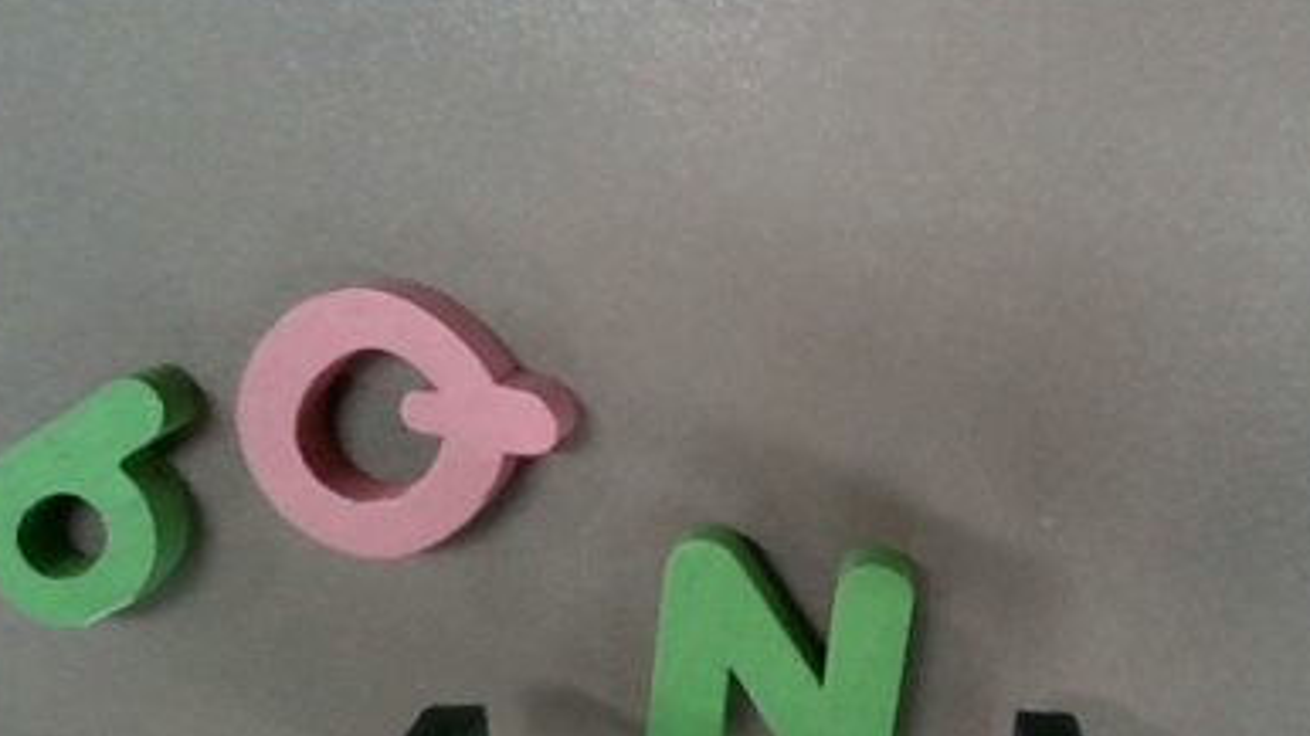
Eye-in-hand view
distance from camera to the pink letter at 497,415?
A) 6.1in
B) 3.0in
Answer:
A
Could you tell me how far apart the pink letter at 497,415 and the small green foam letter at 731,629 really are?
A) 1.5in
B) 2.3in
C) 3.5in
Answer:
A
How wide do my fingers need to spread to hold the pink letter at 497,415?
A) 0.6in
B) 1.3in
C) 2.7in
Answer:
B
